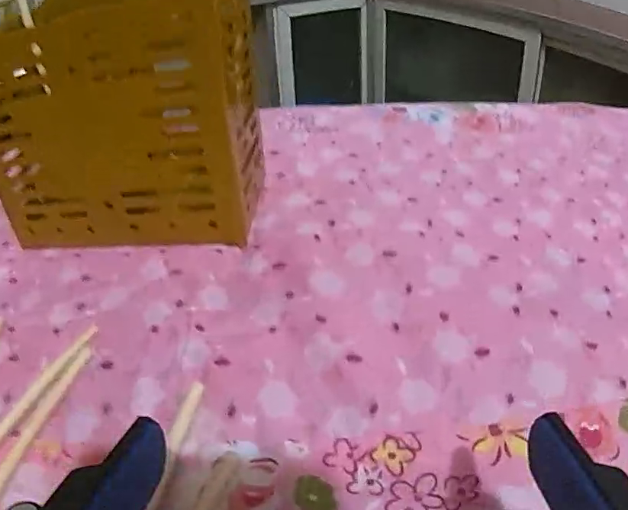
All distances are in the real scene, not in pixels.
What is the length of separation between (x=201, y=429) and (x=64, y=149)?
0.156 meters

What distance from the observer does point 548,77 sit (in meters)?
0.893

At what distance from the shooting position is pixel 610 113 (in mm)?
381

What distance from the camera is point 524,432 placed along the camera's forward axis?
0.146 m

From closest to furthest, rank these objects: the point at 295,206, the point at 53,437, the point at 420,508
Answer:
the point at 420,508 → the point at 53,437 → the point at 295,206

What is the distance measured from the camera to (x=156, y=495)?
0.137 meters

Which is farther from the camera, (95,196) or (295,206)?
(295,206)

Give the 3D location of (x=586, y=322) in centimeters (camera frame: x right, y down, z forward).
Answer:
(12.2, 2.9, 18.4)

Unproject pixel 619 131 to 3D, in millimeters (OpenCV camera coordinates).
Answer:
(272, -117, 350)

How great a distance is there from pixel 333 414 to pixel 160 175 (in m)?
0.140

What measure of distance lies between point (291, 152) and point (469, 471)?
0.237 metres

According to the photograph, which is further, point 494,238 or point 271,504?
point 494,238

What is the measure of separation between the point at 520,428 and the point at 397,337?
6.2 centimetres

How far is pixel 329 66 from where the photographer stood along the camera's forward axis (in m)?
1.262

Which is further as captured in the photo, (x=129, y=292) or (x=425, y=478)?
(x=129, y=292)

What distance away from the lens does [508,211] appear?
253mm

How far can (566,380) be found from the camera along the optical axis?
0.530 feet

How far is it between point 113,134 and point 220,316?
0.102m

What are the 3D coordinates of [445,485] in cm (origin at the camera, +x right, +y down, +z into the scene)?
(4.2, 7.5, 13.5)

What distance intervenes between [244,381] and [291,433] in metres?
0.029

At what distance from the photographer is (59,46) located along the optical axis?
17.8 cm

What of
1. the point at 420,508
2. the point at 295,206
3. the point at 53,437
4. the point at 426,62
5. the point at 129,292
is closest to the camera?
the point at 420,508

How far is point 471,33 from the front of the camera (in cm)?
99.8
